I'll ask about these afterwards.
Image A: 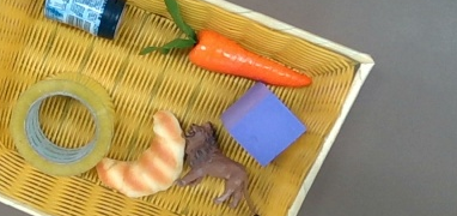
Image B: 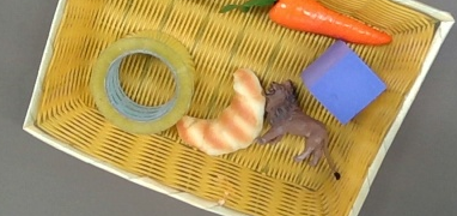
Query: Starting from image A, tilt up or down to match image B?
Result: down
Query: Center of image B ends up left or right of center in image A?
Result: left
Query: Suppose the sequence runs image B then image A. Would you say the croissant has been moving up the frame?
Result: no
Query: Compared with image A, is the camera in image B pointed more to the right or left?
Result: left
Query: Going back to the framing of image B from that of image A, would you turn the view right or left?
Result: left
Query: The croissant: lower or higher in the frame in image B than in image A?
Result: higher
